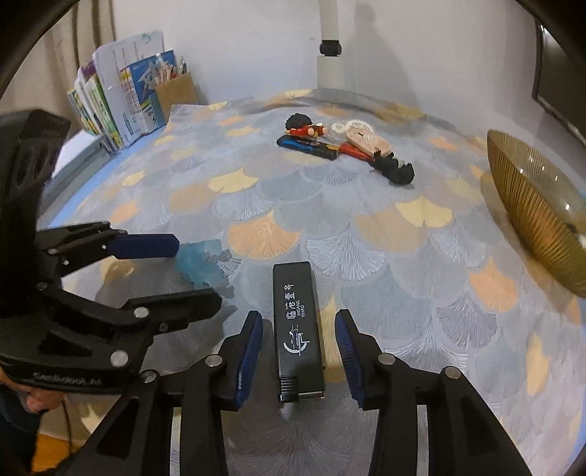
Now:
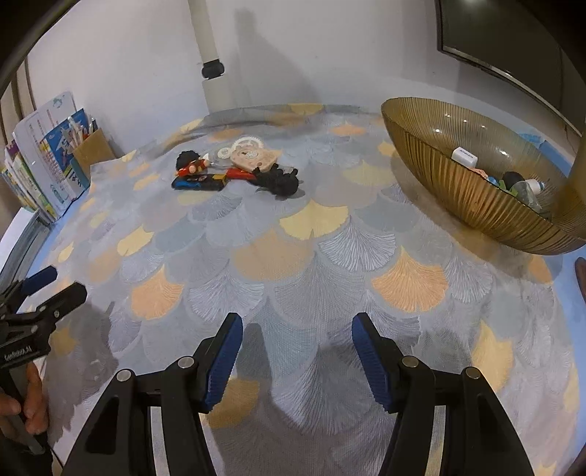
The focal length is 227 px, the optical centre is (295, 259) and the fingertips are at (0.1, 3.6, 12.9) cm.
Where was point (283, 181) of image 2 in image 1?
[403, 171]
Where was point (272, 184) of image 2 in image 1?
[389, 170]
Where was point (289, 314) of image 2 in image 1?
[407, 284]
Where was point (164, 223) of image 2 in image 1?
[271, 173]
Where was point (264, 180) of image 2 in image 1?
[380, 164]
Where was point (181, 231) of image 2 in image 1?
[294, 184]
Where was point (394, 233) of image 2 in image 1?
[485, 243]
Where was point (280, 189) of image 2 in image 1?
[398, 176]
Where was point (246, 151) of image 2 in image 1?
[363, 133]
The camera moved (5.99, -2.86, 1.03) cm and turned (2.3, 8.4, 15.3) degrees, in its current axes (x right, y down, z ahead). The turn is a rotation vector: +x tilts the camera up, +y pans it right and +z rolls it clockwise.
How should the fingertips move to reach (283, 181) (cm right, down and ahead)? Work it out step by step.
Same point in image 1: (403, 171)
Lens distortion: too large to triangulate
Depth by eye ≈ 19.5 cm
Right of the camera ≈ -1.1 cm
Down from the camera ≈ -7.0 cm
From the fingertips = (right, down, depth) − fingertips = (-1.1, -7.0, 19.5) − (0.1, 3.6, 12.9) = (-1.2, -10.6, 6.6) cm
Between the fingers? no
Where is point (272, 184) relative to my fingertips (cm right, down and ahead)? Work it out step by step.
Same point in image 1: (389, 170)
Lens distortion: too large to triangulate
Depth by eye ≈ 20.2 cm
Right of the camera ≈ -2.1 cm
Down from the camera ≈ -7.0 cm
From the fingertips = (right, down, depth) − fingertips = (-2.1, -7.0, 20.2) − (0.1, 3.6, 12.9) = (-2.2, -10.6, 7.3) cm
Between the fingers? no
